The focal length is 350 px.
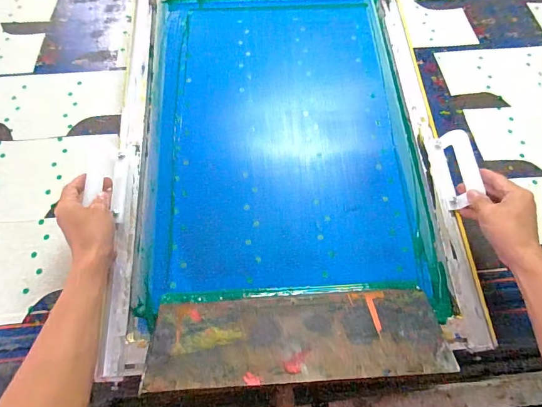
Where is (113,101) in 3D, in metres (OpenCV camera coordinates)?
(-0.327, -0.213, 0.722)

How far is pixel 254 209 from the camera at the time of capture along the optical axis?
566 millimetres

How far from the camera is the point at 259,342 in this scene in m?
0.46

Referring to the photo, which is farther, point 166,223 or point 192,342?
point 166,223

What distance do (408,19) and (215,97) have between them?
534mm

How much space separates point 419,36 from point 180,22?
538mm

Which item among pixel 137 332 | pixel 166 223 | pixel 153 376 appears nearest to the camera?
pixel 153 376

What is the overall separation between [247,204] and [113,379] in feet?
0.96

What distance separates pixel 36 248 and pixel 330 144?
1.681 feet

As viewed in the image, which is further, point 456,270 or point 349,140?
point 349,140

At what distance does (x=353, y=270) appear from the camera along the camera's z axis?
535 millimetres

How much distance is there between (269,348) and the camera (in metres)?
0.45

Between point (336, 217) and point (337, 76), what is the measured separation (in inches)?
11.04

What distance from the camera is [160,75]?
2.126 ft

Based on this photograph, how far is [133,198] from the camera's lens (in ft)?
1.79

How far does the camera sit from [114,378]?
18.50 inches

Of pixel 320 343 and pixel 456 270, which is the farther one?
pixel 456 270

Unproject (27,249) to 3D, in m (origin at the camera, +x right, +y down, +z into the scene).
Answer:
(-0.392, 0.073, 0.582)

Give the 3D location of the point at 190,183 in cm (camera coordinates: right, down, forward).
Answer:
(-13.2, -3.5, 57.9)

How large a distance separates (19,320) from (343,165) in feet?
1.80

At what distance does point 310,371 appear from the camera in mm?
432

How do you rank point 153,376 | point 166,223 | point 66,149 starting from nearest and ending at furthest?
point 153,376, point 166,223, point 66,149

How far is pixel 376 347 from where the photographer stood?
1.473 feet
